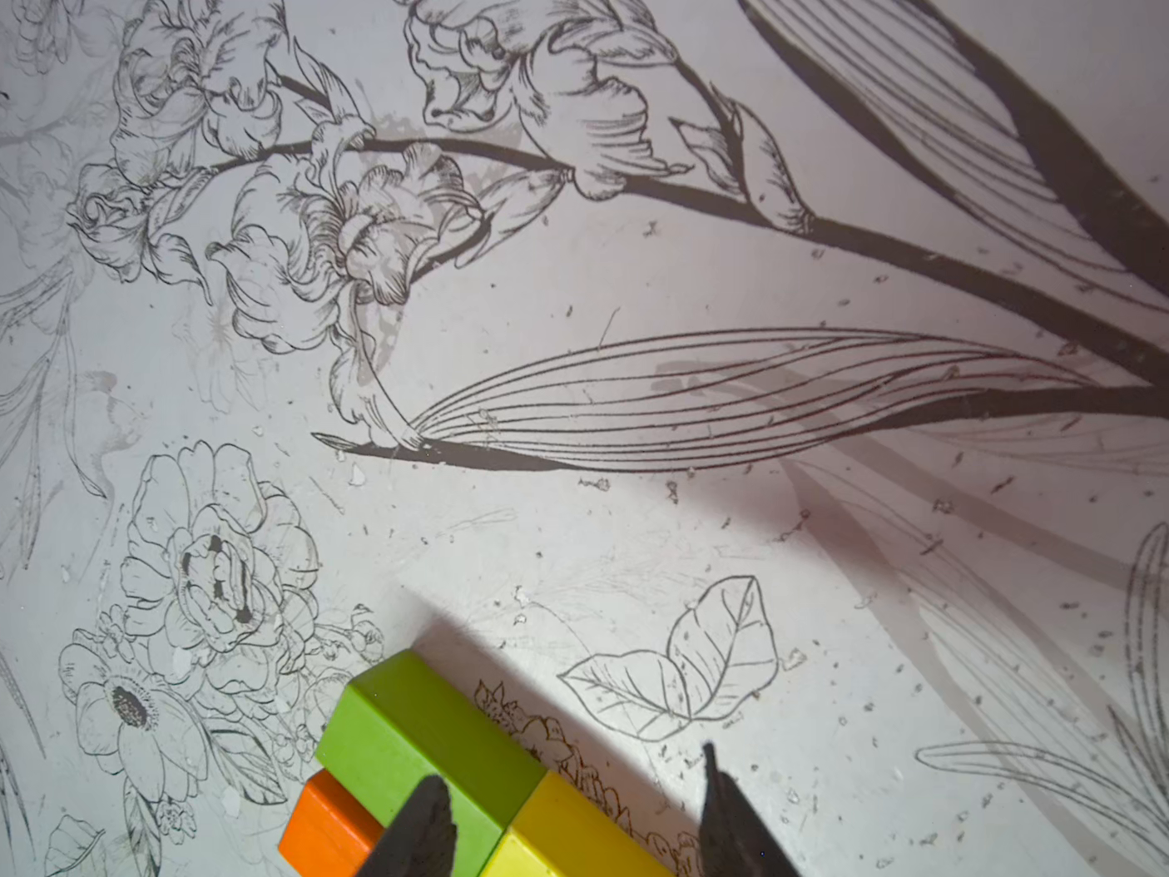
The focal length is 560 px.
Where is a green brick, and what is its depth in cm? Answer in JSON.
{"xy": [406, 730], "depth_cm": 16.3}
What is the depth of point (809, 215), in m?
0.143
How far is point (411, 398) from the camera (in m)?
0.188
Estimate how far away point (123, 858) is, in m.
0.260
